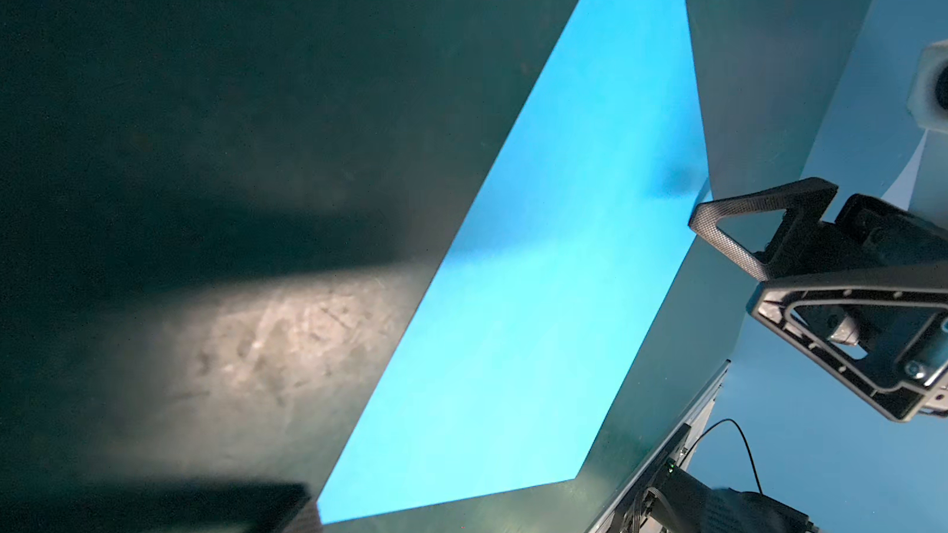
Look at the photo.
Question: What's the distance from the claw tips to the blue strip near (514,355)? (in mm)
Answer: 53

